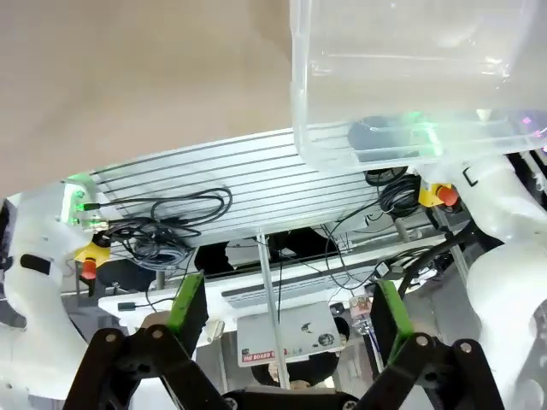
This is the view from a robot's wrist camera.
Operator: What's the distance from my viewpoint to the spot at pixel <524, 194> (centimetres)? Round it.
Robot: Estimated at 38 cm.
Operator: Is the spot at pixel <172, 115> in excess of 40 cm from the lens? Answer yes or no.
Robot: No
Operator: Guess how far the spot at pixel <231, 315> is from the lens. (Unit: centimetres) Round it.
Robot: Maybe 97 cm.
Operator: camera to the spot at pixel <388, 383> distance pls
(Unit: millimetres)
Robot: It's 80 mm away.
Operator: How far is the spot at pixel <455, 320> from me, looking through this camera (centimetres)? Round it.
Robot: Its depth is about 189 cm.
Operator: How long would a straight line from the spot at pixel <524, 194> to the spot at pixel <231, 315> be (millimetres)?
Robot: Close to 884 mm.
